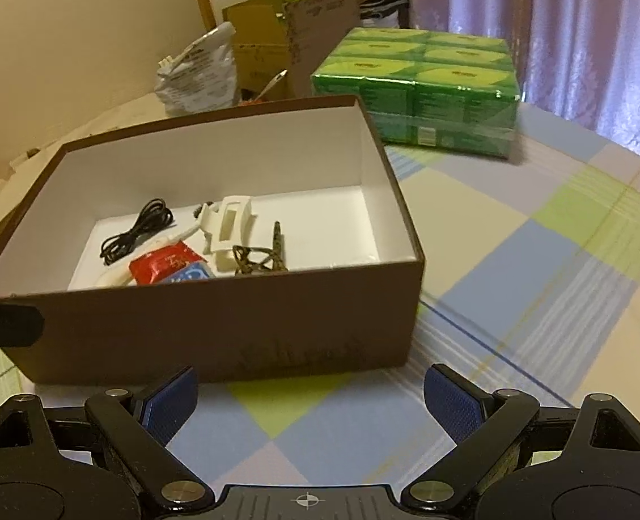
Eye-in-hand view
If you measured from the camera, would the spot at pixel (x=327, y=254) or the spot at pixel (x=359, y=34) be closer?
spot at pixel (x=327, y=254)
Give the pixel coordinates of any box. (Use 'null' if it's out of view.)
(x=217, y=334)
